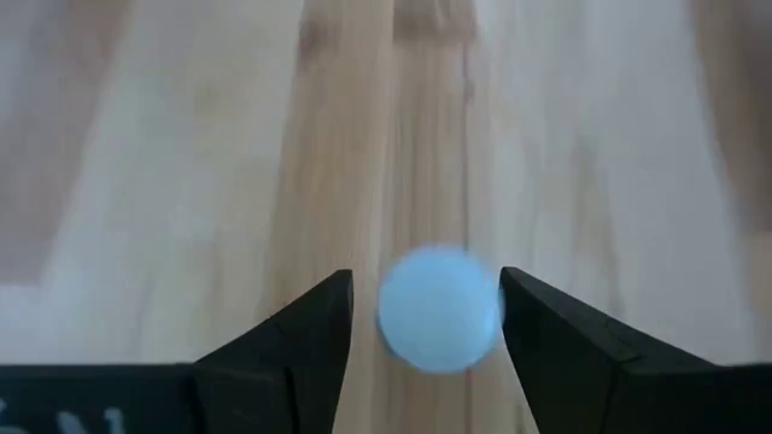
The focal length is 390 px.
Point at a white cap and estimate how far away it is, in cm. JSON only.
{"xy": [439, 310], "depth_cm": 8.1}
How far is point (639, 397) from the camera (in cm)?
5.4
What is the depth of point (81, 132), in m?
0.172
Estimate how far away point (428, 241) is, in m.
0.149
